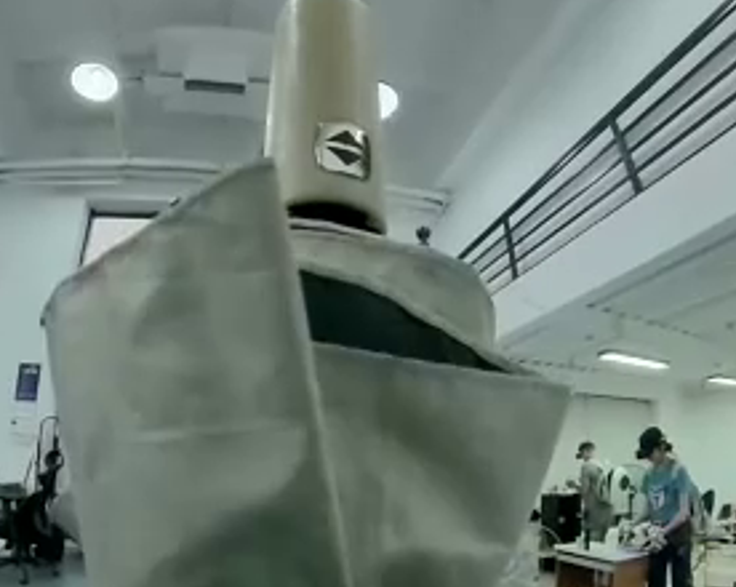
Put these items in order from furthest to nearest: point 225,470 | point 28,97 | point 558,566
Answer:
point 28,97, point 558,566, point 225,470

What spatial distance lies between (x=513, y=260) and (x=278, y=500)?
4.197 meters

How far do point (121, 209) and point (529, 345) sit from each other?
532.9 cm

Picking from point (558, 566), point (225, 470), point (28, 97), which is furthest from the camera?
point (28, 97)

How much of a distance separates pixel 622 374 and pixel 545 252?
314.8 cm

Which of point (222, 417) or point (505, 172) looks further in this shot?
point (505, 172)

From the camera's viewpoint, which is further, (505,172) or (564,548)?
(505,172)

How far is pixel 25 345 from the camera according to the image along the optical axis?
3554 mm

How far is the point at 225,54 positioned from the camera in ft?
12.351

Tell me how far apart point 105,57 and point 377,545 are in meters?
5.413

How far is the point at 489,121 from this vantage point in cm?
455.2

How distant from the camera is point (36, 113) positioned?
4.075m

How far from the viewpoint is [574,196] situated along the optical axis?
3334 mm

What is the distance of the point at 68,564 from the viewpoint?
7.922 feet

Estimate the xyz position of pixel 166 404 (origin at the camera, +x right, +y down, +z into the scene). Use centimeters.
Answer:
(-3.6, 1.9, 6.4)

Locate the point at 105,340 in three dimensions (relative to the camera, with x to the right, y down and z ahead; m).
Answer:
(-0.050, 0.007, 0.067)

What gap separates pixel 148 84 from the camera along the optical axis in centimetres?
391.5

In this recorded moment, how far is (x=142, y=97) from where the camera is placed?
418.4cm

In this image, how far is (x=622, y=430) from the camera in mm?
5380

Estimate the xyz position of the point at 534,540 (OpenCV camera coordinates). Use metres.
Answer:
(1.988, 2.625, 3.889)

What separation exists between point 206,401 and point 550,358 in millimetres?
5728

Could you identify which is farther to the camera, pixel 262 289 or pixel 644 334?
pixel 644 334

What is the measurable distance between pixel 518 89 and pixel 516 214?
1.355 metres
